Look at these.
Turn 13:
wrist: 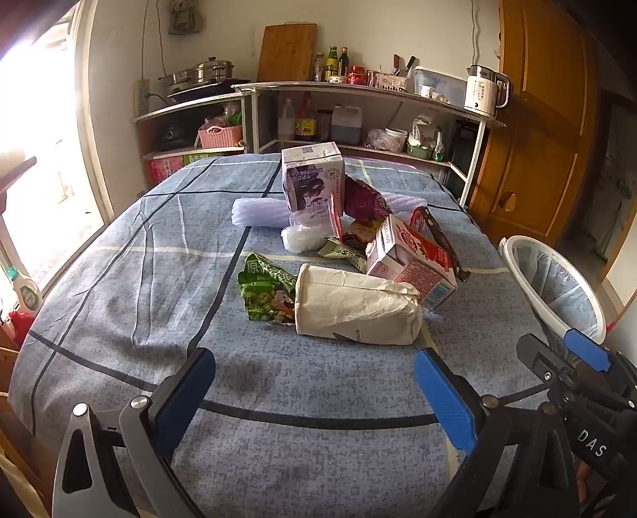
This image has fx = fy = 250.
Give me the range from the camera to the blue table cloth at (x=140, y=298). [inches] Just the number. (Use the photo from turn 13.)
7.3
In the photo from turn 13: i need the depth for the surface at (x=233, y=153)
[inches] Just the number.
41.7
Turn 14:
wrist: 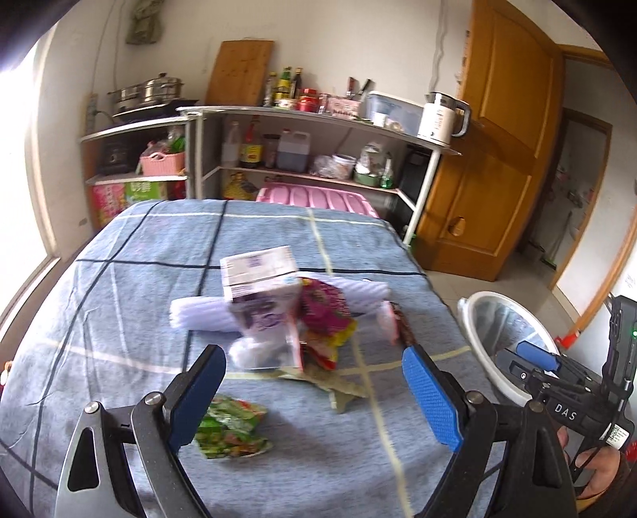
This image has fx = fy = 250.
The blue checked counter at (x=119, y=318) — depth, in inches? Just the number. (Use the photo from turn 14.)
8.1
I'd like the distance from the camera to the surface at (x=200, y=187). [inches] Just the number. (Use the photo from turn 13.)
14.8
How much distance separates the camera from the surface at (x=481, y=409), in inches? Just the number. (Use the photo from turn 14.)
2.4
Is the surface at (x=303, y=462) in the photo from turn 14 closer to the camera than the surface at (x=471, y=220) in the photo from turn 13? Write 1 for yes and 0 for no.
1
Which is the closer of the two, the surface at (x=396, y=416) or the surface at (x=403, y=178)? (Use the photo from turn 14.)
surface at (x=396, y=416)
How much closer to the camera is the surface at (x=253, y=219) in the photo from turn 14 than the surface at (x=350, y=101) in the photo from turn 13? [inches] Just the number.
26.2
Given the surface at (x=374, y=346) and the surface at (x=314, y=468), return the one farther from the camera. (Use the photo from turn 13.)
surface at (x=374, y=346)
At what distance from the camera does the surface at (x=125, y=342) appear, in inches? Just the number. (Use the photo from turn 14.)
7.4
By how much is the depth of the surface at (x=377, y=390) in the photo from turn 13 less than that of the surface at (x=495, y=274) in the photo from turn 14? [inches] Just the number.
50.4
